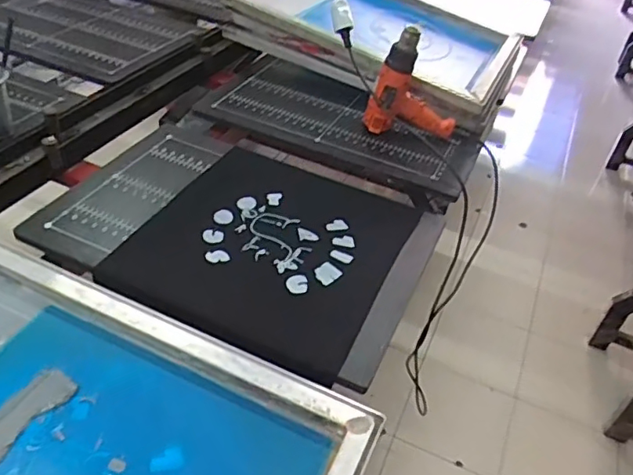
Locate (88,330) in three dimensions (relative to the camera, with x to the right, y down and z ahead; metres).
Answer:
(-0.299, 0.122, 0.734)

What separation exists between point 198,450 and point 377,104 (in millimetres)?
843

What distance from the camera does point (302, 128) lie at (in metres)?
1.233

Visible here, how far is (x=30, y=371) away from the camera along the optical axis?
689 mm

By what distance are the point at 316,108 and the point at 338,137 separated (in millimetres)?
148

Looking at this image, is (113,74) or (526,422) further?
(526,422)

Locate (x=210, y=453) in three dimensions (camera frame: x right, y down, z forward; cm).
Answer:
(-12.1, 24.5, 63.2)

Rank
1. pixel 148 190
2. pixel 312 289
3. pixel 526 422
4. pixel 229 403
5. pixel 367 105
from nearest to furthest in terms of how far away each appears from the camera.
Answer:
pixel 229 403
pixel 312 289
pixel 148 190
pixel 367 105
pixel 526 422

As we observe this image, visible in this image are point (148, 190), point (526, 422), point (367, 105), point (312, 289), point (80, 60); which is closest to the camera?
point (312, 289)

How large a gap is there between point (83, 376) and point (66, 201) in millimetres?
389

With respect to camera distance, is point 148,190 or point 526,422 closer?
point 148,190

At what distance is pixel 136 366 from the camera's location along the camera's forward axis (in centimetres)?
69.9

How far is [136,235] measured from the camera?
2.958ft

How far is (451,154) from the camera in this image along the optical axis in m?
1.217

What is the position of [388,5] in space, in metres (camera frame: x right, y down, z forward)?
(0.214, -0.695, 1.686)

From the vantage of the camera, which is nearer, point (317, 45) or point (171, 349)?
point (171, 349)

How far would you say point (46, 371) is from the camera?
0.689 m

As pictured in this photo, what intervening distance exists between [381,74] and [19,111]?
2.471ft

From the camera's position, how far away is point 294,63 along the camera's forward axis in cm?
143.4

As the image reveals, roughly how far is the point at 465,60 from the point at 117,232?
3.344 ft

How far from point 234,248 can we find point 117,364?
0.898 feet

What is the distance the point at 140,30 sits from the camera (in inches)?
65.15

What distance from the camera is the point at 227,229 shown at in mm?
935
